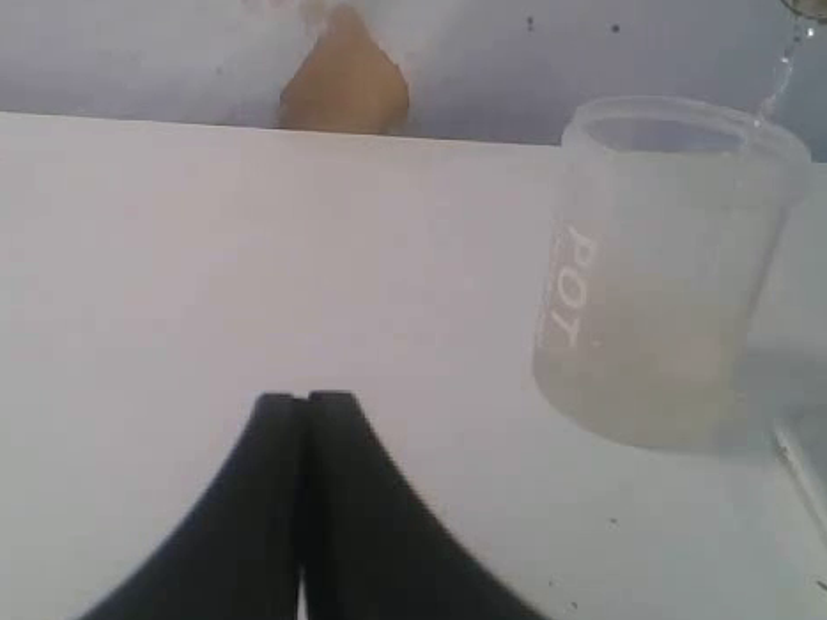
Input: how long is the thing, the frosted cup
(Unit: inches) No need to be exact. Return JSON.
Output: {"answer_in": 6}
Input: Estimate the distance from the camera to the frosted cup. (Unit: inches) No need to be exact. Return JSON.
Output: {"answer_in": 14}
